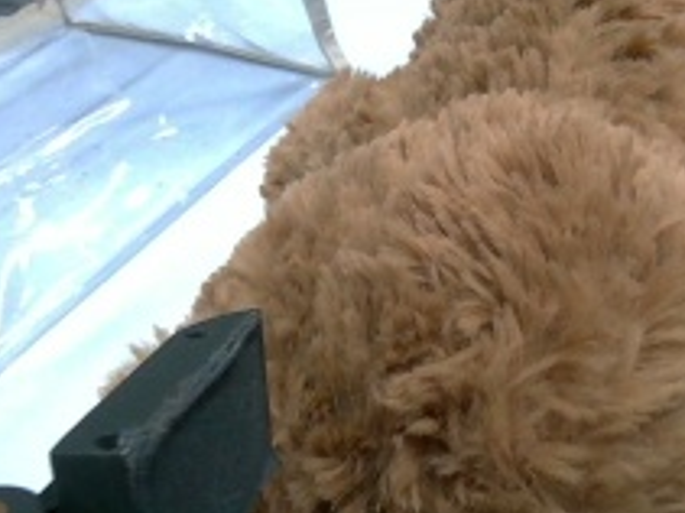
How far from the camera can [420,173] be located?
9.6 cm

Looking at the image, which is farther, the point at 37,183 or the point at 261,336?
the point at 37,183

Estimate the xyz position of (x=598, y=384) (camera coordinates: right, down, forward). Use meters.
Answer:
(0.030, 0.015, 0.078)

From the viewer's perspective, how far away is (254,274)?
11.3 centimetres

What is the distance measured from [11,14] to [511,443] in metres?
0.461

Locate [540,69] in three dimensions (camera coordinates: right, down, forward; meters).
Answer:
(0.040, -0.037, 0.139)

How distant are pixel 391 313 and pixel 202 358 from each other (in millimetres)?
22

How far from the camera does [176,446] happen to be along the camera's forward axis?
72 millimetres

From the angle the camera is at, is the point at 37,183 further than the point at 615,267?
Yes

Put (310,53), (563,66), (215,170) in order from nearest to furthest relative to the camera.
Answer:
(563,66), (215,170), (310,53)

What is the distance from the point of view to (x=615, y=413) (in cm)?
7.7

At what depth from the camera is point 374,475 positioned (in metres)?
0.085

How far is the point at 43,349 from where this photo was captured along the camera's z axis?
278 mm

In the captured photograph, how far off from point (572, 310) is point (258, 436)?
0.043m

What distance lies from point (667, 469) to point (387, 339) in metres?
0.037

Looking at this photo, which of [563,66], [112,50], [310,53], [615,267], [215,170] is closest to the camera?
[615,267]

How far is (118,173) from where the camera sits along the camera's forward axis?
359 mm

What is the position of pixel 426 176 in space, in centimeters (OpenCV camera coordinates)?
(1.1, -1.1, 9.5)

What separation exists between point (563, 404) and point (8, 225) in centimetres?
31.3

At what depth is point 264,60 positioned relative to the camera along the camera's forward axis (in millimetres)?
421

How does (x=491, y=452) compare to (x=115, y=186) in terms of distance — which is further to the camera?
(x=115, y=186)

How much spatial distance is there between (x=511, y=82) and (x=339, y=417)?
0.278 ft

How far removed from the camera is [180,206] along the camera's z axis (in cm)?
33.4
